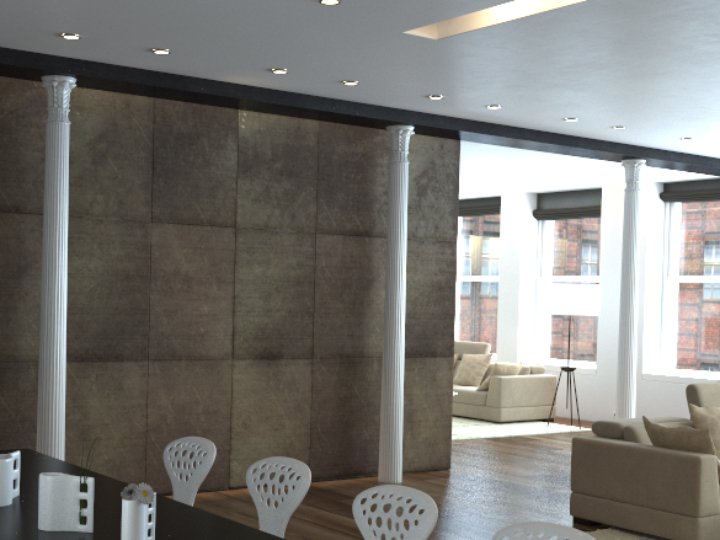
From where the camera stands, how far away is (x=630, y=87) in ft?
25.5

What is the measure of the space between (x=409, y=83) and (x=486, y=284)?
8.62 meters

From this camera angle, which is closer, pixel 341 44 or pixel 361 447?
pixel 341 44

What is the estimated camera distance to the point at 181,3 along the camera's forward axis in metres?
5.66

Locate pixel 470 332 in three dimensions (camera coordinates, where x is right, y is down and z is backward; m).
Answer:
(1.63, 0.93, -16.25)

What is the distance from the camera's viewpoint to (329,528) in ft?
23.0

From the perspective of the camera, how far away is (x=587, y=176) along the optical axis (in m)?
13.1

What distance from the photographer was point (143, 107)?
779cm

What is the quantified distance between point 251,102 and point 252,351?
1887 mm

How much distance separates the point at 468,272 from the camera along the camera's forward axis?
16.4 meters

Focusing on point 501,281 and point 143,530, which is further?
point 501,281

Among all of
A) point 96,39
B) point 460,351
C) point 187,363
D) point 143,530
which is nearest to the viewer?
point 143,530

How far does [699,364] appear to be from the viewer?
43.4 ft

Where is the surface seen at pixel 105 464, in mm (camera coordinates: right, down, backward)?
(-1804, 1378, -7586)

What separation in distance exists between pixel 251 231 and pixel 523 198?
7.45 m

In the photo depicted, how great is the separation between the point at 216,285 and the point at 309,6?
2977 millimetres

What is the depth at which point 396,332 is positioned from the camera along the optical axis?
29.1 ft

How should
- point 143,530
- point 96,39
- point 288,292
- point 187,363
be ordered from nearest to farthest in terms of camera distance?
1. point 143,530
2. point 96,39
3. point 187,363
4. point 288,292

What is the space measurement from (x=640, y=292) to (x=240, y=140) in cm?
688

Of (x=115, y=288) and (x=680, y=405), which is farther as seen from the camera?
(x=680, y=405)

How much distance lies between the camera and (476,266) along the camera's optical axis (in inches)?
641

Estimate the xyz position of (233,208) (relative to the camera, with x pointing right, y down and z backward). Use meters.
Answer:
(-0.96, -0.47, -8.26)

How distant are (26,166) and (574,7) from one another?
3724mm
